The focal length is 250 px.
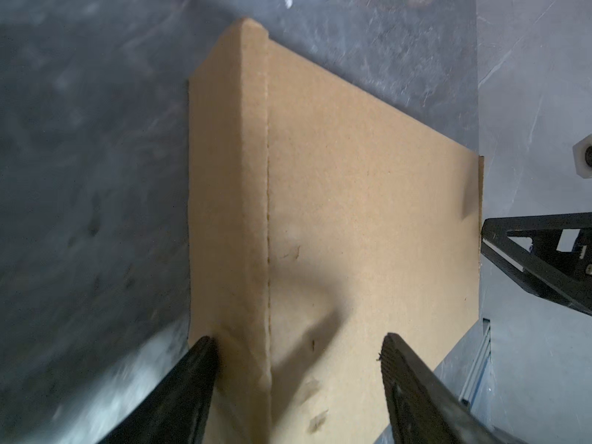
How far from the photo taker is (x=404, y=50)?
24.1 centimetres

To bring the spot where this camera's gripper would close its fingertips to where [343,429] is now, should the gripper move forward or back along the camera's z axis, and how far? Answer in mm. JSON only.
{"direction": "forward", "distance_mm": 18}

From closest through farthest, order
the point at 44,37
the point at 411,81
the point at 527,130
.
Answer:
1. the point at 44,37
2. the point at 411,81
3. the point at 527,130

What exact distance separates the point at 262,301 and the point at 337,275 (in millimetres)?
39

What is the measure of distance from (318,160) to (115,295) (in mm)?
91

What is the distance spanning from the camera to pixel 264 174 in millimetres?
80

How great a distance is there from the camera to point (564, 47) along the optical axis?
0.39m

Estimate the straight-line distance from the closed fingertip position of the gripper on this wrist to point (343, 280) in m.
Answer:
0.03

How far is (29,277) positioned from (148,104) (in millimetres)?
67

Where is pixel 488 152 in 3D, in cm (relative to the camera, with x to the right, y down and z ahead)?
(39.8, -13.5, 50.1)

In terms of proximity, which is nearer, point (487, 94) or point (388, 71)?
point (388, 71)

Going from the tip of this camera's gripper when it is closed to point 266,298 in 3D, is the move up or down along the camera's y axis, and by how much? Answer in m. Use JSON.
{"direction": "up", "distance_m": 0.023}

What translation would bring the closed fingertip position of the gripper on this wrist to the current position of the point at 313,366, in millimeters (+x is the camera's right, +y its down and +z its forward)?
(6, 6, 3)

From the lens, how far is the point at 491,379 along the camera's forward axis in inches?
23.96

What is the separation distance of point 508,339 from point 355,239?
68.3cm

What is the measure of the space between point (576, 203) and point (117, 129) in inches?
26.16

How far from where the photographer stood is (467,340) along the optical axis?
0.46 meters

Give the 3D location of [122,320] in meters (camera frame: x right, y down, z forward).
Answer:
(-0.067, 0.035, 0.099)

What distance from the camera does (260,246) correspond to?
0.08 meters

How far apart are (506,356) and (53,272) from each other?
2.622ft

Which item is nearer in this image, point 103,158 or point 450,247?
point 103,158

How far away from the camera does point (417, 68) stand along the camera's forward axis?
0.26 m

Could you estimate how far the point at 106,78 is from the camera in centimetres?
8.9

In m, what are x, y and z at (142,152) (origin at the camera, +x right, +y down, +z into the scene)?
(-0.061, -0.026, 0.098)

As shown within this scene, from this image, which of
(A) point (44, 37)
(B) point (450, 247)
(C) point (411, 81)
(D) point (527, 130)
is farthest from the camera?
(D) point (527, 130)

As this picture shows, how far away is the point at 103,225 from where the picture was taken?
0.09 meters
